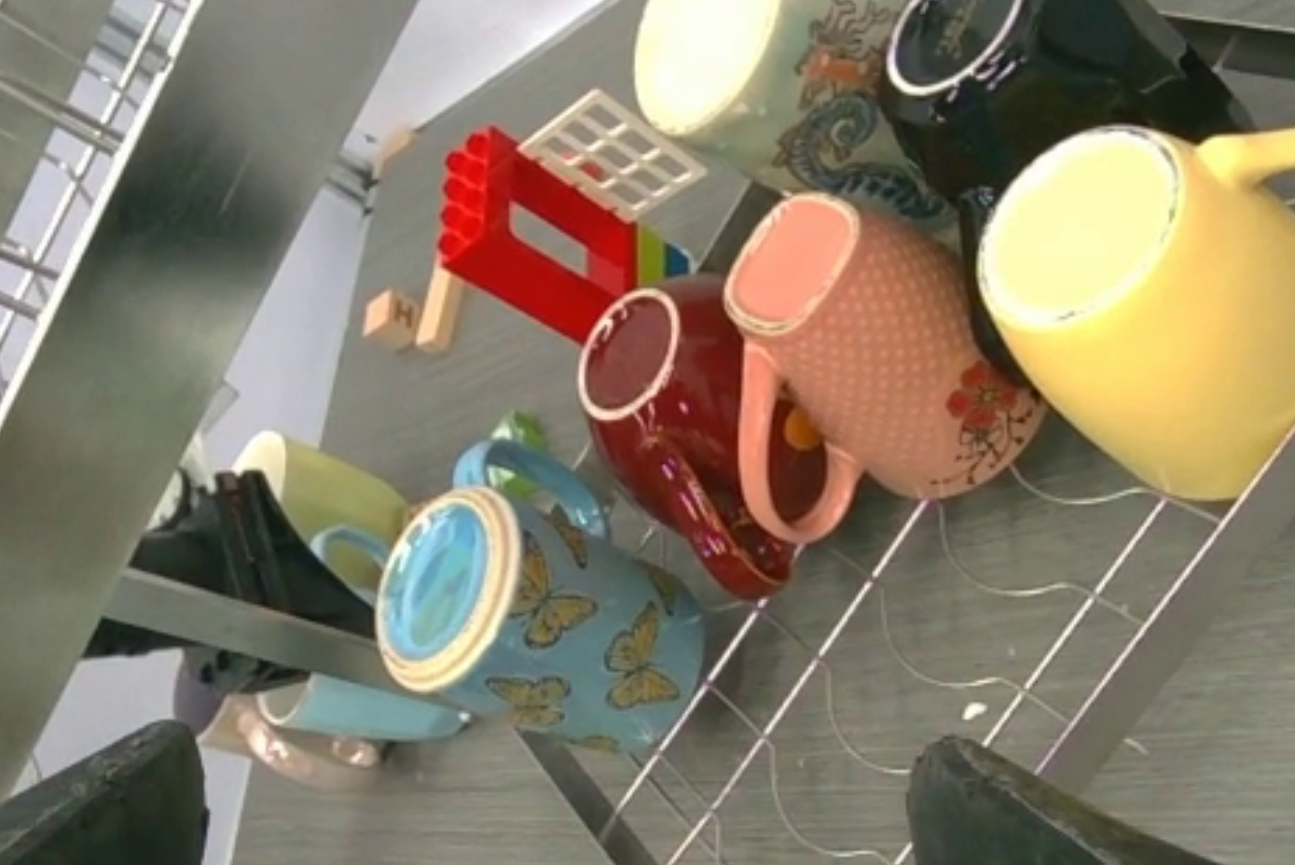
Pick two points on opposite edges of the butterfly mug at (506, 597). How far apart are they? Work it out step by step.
True span ≈ 13.8 cm
Edges: (420, 511), (654, 745)
Apparent span = √((654 - 420)² + (745 - 511)²) = 331 px
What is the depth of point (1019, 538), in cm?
47.4
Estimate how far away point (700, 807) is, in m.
0.556
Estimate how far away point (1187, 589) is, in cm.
34.3
